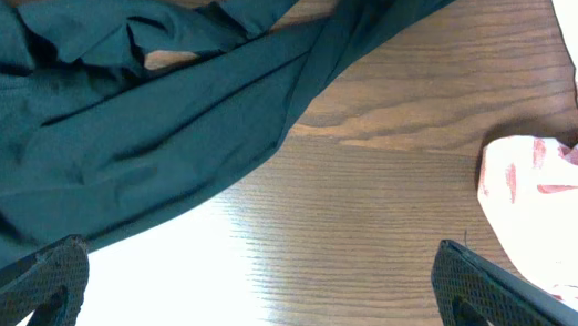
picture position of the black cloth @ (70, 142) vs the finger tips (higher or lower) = higher
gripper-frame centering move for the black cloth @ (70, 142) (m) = 0.16 left; 0.06 down
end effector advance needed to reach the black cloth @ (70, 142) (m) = 0.20
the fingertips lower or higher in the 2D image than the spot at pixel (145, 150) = lower
